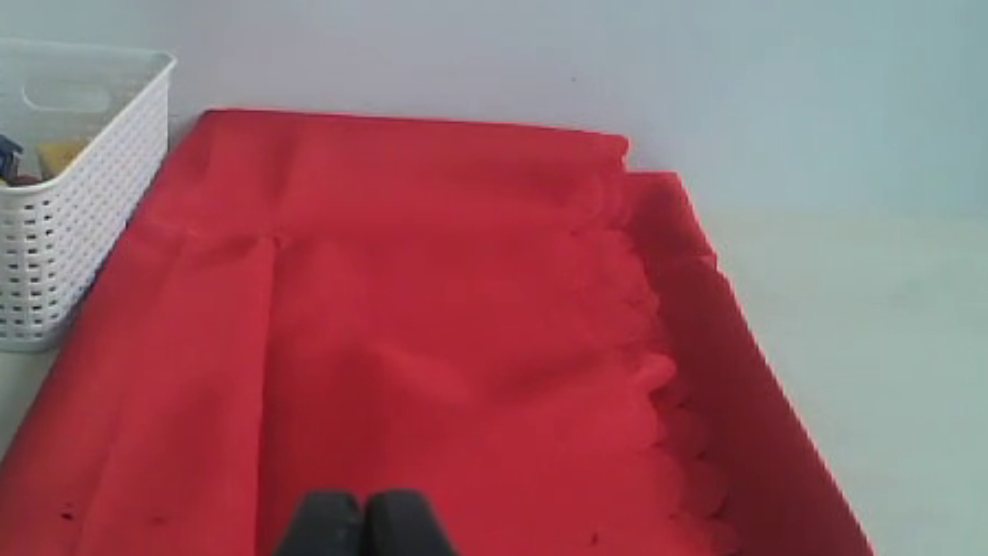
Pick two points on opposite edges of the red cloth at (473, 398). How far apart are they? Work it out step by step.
Real size ≈ 30.8 cm
Edges: (53, 366), (800, 424)
Size in pixels = √((800 - 53)² + (424 - 366)²) = 749 px
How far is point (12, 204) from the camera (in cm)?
47.3
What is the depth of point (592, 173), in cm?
65.3
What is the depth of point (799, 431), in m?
0.42
